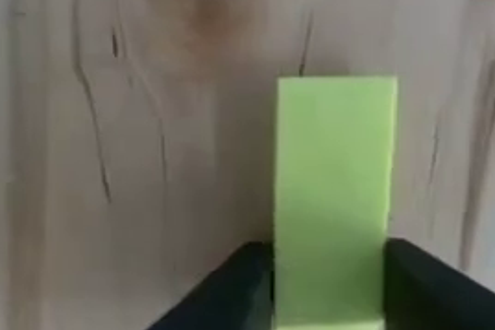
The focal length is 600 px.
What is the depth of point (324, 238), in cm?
9.2
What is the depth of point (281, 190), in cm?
9.0
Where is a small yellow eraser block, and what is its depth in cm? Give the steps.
Pixel: (338, 111)
Edges: (276, 210), (389, 213)
Span in the image = √((389 − 276)² + (213 − 210)²) = 113 px
Real span ≈ 1.7 cm
Depth = focal length × real span ÷ span in the image = 600 × 1.7 ÷ 113 = 9.0 cm
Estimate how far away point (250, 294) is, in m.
0.081
